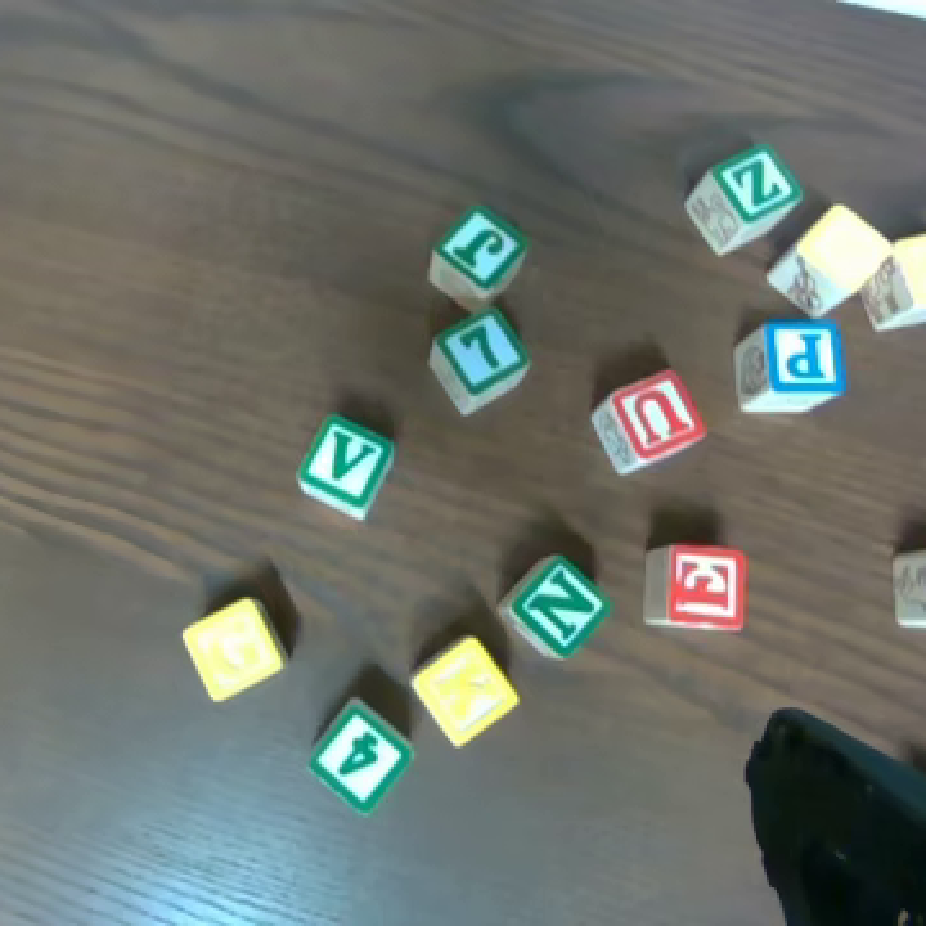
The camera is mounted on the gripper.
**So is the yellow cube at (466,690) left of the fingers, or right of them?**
Compared with the jaws, the yellow cube at (466,690) is off to the right.

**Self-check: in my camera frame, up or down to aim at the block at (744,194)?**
Going by the hand-eye camera, the hand must shift toward the block at (744,194) up.

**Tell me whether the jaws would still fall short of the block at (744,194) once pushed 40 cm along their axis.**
No.

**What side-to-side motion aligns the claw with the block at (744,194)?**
The left/right gap between the gripper fingers and the block at (744,194) measures 17.1 cm to the right.

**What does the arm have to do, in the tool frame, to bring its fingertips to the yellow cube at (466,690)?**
In the end effector's own frame, reaching the yellow cube at (466,690) takes a move of 4.7 cm to the right, 14.4 cm down and 17.6 cm forward.

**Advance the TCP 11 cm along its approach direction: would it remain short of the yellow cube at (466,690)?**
Yes.

